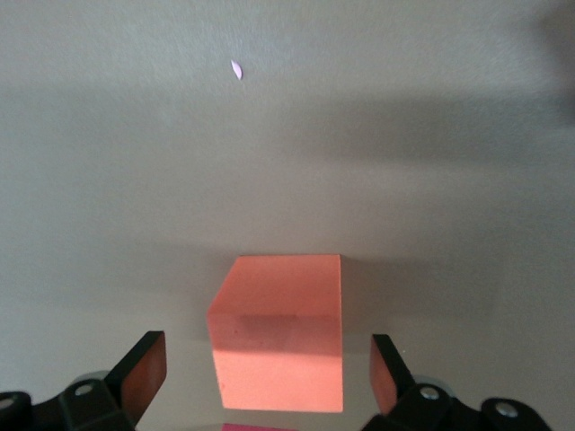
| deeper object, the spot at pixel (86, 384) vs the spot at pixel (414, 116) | spot at pixel (414, 116) |
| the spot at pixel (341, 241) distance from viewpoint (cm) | 19.8 |
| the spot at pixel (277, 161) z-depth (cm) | 18.6 |
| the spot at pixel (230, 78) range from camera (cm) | 17.4 |
